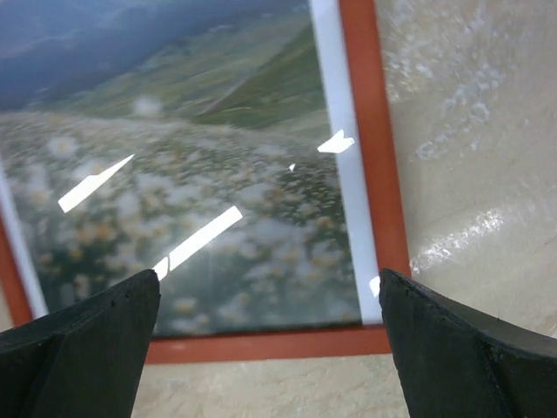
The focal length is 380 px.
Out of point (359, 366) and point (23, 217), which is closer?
point (359, 366)

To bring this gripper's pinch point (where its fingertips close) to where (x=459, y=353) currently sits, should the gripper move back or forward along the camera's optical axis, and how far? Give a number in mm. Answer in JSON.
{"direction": "back", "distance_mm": 60}

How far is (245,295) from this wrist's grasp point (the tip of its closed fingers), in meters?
0.139

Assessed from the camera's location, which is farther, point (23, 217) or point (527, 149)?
point (23, 217)

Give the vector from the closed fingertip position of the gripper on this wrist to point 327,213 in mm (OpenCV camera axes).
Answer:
(37, -25, 108)

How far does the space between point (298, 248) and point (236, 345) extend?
9.1 cm

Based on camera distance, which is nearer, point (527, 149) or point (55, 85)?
point (527, 149)

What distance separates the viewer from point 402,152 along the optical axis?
247 millimetres

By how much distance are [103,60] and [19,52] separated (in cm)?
7.2

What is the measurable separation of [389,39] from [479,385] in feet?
0.697

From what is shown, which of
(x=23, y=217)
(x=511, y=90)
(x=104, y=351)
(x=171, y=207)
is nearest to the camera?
(x=104, y=351)

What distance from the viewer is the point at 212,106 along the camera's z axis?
0.259 m

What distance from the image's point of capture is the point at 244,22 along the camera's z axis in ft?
0.800

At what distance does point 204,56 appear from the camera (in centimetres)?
25.4

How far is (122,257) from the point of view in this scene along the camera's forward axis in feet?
0.974

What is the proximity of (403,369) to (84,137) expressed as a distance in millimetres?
269

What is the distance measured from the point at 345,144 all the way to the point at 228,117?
81mm

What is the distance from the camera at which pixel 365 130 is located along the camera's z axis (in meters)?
0.239

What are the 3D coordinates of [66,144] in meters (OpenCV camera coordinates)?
(-0.164, -0.049, 0.289)

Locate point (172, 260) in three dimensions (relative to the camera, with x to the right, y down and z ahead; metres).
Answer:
(-0.081, 0.040, 0.288)

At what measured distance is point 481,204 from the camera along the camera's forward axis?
24.4 cm

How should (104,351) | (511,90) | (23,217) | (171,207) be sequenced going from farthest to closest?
(23,217) > (171,207) > (511,90) > (104,351)

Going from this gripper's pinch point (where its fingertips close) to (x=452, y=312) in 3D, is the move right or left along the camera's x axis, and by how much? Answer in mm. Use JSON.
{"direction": "right", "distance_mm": 49}

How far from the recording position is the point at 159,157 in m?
0.274

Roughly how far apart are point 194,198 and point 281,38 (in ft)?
0.406

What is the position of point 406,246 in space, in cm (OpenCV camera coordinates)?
(8.2, 2.4, 24.5)

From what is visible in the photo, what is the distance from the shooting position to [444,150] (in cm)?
24.2
